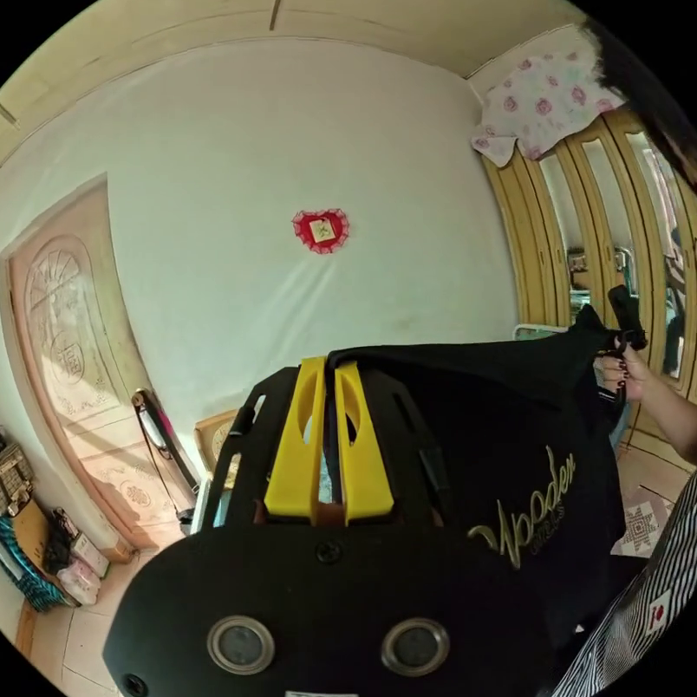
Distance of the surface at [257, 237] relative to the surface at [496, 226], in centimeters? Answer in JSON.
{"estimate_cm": 190.5}

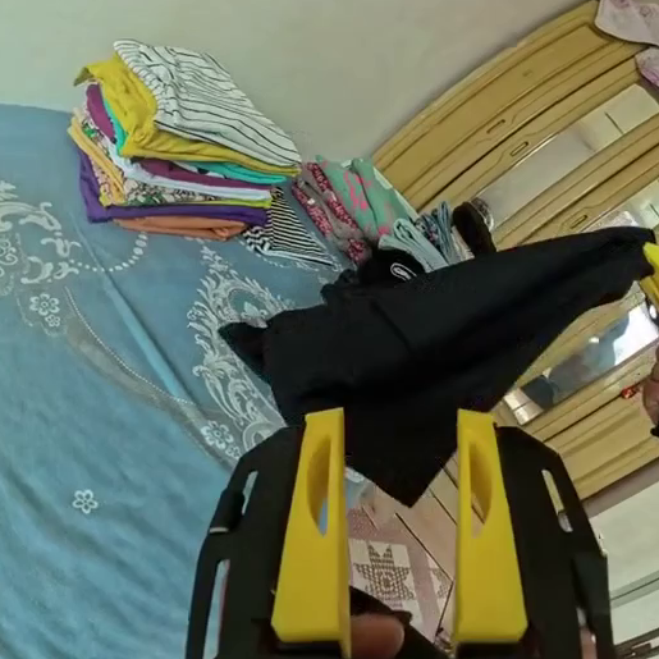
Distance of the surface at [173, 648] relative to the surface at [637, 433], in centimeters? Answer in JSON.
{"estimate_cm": 189.7}

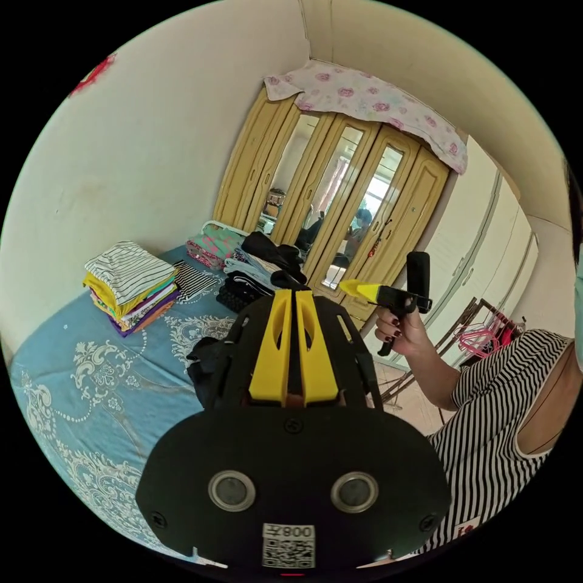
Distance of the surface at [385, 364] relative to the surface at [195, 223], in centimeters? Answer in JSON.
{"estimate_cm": 292.7}

